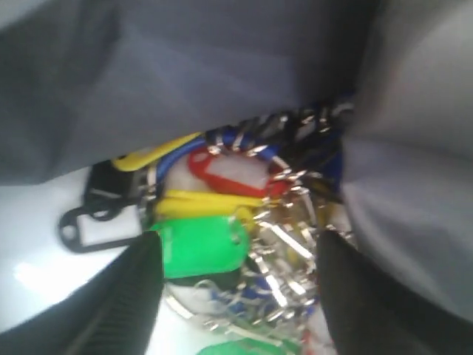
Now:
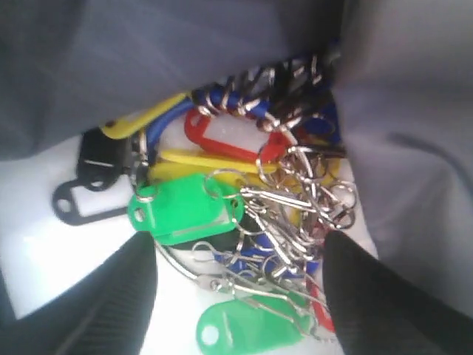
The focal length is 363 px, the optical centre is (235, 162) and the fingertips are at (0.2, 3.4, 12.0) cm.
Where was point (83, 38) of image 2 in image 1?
[110, 76]
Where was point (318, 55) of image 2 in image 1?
[329, 106]
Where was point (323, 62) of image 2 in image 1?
[329, 116]
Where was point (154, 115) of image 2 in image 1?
[166, 150]
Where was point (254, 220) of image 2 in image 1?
[255, 262]
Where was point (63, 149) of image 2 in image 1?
[70, 179]
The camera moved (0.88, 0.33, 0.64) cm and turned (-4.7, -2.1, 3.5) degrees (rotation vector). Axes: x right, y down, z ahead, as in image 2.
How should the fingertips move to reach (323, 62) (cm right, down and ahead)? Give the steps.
Same point in image 1: (329, 116)
Lens distortion: small
With the camera's turn undone = (329, 116) rotated by (4.7, 2.1, -3.5) degrees = (341, 78)
Shift in x = 341 - 323 = 18 px
Pixels from centre = 341 - 235 = 106 px
Depth = (focal length * move right - pixels from centre * move ahead) / shift = (363 * 0.88 - 106 * 0.64) / 18 = (319.44 - 67.84) / 18 = 251.6 / 18 = 14.0 cm
Right of the camera = (x - centre x) * depth / focal length = (323 - 235) * 14.0 / 363 = 3.4 cm
Down from the camera = (y - centre y) * depth / focal length = (62 - 162) * 14.0 / 363 = -3.9 cm
Offset = (right, down, depth) - fingertips = (3.4, -3.9, 14.0) - (0.2, 3.4, 12.0) = (3.2, -7.3, 2.0) cm
Would closing now pinch that exact spot? no
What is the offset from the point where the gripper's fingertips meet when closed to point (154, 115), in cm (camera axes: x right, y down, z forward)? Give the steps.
Same point in image 1: (166, 150)
Lens distortion: small
With the camera's turn undone = (166, 150) rotated by (4.7, 2.1, -3.5) degrees = (178, 124)
Shift in x = 178 - 154 = 24 px
Pixels from centre = 178 - 235 = -57 px
Depth = (focal length * move right - pixels from centre * move ahead) / shift = (363 * 0.88 - (-57) * 0.64) / 24 = (319.44 - (-36.48)) / 24 = 355.92 / 24 = 14.8 cm
Right of the camera = (x - centre x) * depth / focal length = (154 - 235) * 14.8 / 363 = -3.3 cm
Down from the camera = (y - centre y) * depth / focal length = (115 - 162) * 14.8 / 363 = -1.9 cm
Offset = (right, down, depth) - fingertips = (-3.3, -1.9, 14.8) - (0.2, 3.4, 12.0) = (-3.5, -5.3, 2.8) cm
Would closing now pinch that exact spot? no
